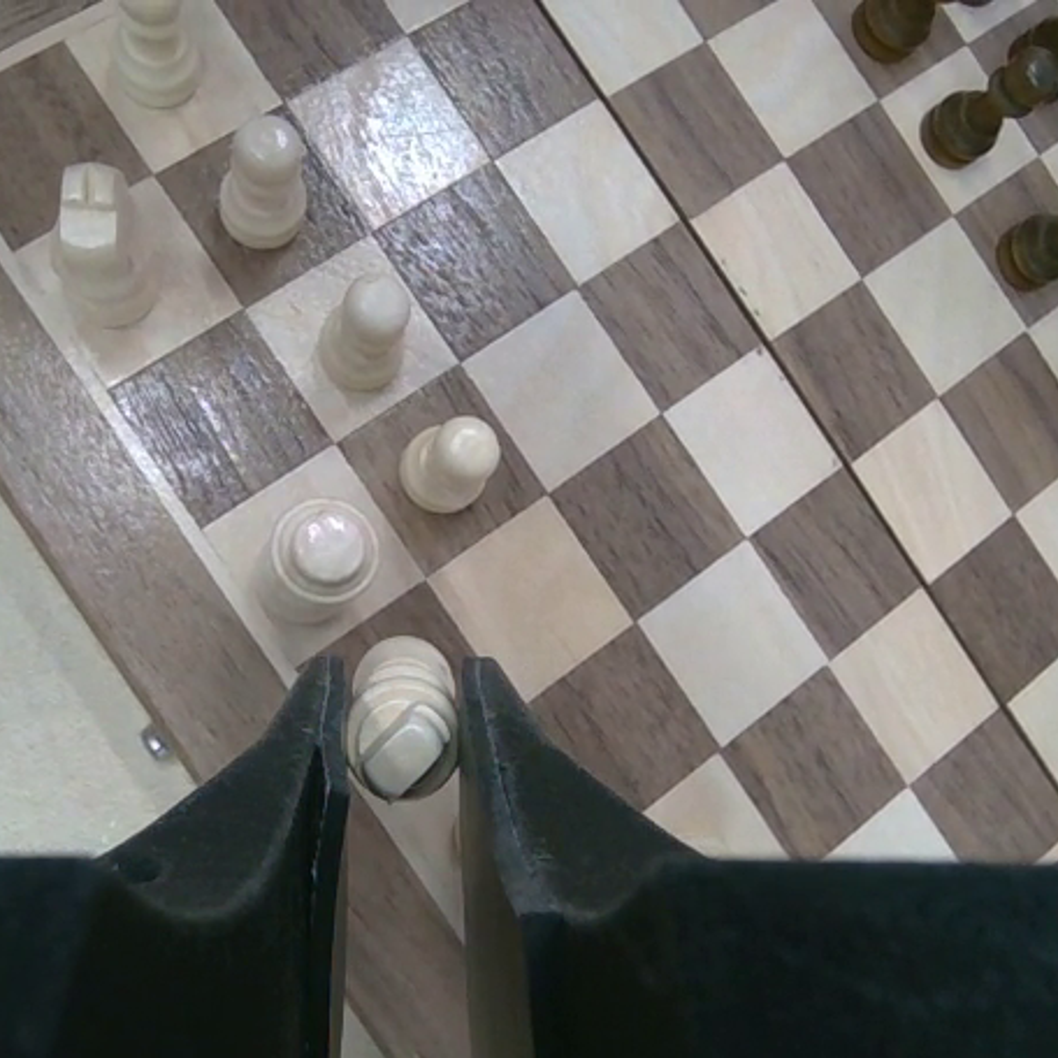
Prompt: teleop here, will the pale pawn at (263, 191) fit between the pads at 3 cm open? (yes/no)
Response: yes

Prompt: How far are the pale pawn at (263, 191) and the board at (810, 474) from each other? Report lengths in centimeters. Reply in plain English.
Response: I'd say 12 cm.

Prompt: Depth to the board at (810, 474), please. Report lengths in centimeters. Reply in plain English.
Response: Approximately 21 cm.

